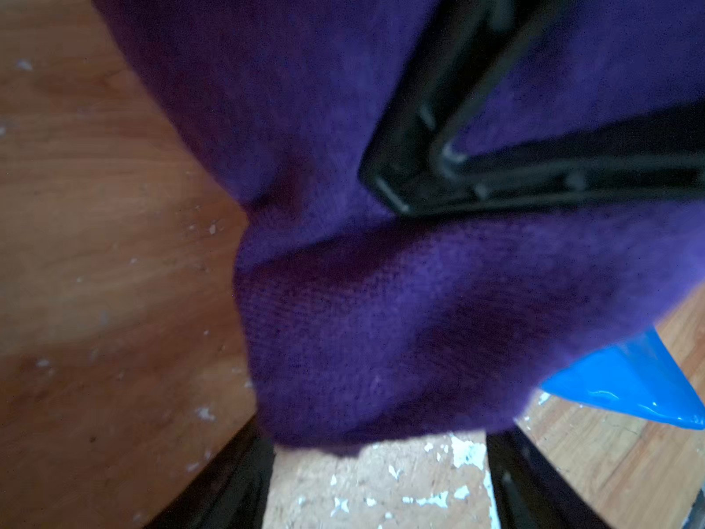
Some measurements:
Which is the closer of the two, the point at (466, 467) or the point at (149, 499)?
Answer:
The point at (149, 499).
Which is the closer of the two, the point at (69, 322) or the point at (615, 477)?
Answer:
The point at (69, 322).
Which is the closer of the two, the point at (87, 205) or the point at (635, 459)?
Answer:
The point at (87, 205).
So how far away from us is the point at (662, 448) in this picture (inches)? A rough figure will do. Write numbers in words.
Answer:
Eight inches.
